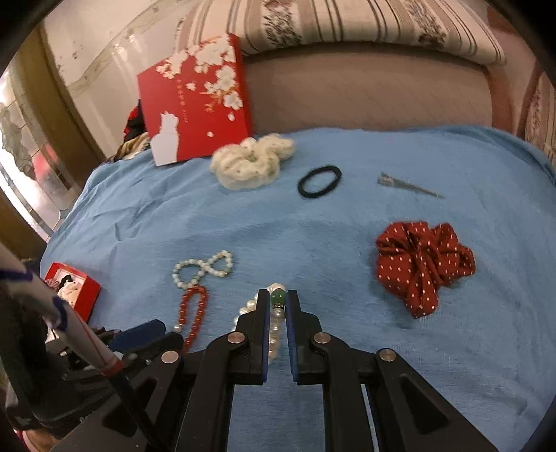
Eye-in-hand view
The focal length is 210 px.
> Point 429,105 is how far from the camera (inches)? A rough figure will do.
From the lens, point 429,105 is about 11 in away.
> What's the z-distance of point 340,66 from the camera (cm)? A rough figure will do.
In camera coordinates, point 340,66 has a depth of 28 cm.
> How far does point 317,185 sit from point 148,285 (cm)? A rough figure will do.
The segment joining point 148,285 and point 317,185 has a length of 23 cm.
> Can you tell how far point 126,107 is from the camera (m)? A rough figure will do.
Point 126,107 sits 0.69 m from the camera.
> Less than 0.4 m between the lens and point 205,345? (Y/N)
Y
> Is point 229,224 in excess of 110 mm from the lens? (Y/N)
Y
